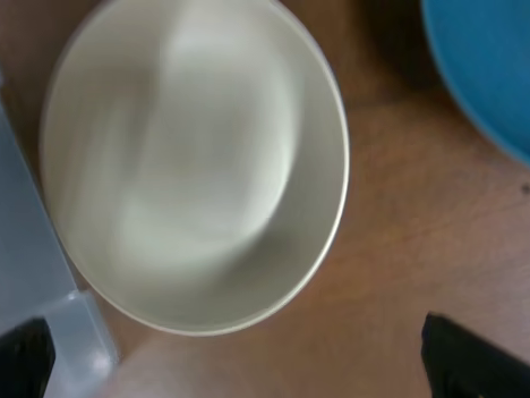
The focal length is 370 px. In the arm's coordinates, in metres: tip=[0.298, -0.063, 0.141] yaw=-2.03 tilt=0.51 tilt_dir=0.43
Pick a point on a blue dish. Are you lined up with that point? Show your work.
Blue dish: at (512, 45)
Going straight down, the gripper lands at: (323, 236)
Gap right in the image ~ 0.087 m
Gap up in the image ~ 0.102 m
Image right, in the arm's axes = (cos(yaw), sin(yaw)) = (cos(-2.03), sin(-2.03)) = (-0.443, -0.896)
Image up, in the arm's axes = (-sin(yaw), cos(yaw)) = (0.896, -0.443)
Move = gap right * image right + gap up * image up = 0.087 * (-0.443, -0.896) + 0.102 * (0.896, -0.443) = (0.053, -0.123) m
Goal = tip + move = (0.298, -0.063) + (0.053, -0.123) = (0.351, -0.186) m
Distance to move = sqrt(0.053**2 + (-0.123)**2) = 0.134 m
Lined up (within 0.02 m)? 0.134 >= 0.02, so no
